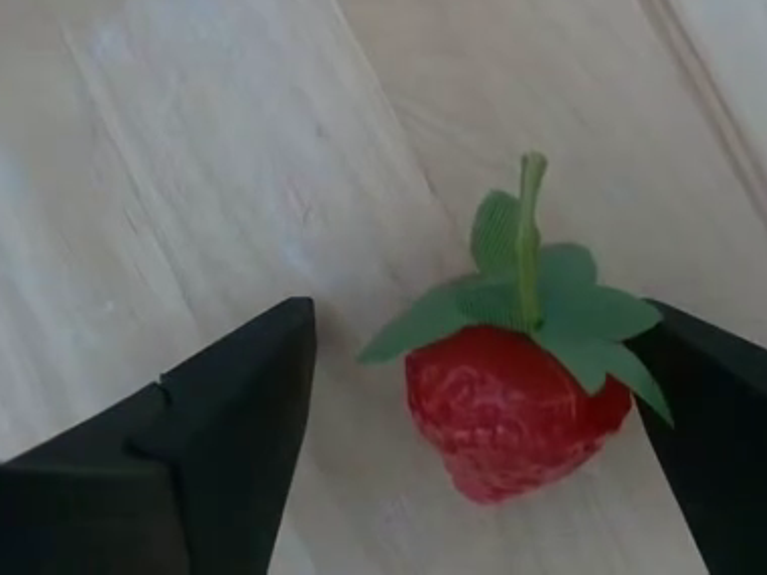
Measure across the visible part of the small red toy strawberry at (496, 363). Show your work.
True size: about 3.3 cm
Edge pixels: (416, 423), (601, 286)
Size in the image = sqrt((601 - 416)^2 + (423 - 286)^2) = 230 px
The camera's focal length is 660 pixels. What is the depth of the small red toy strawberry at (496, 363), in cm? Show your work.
Depth = focal length * true size / size in the image = 660 * 3.3 / 230 = 9.5 cm
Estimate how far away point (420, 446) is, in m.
0.103
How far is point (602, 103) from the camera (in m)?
0.104
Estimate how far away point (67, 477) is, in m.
0.043
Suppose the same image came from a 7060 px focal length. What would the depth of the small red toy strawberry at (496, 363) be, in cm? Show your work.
Depth = focal length * true size / size in the image = 7060 * 3.3 / 230 = 101.3 cm
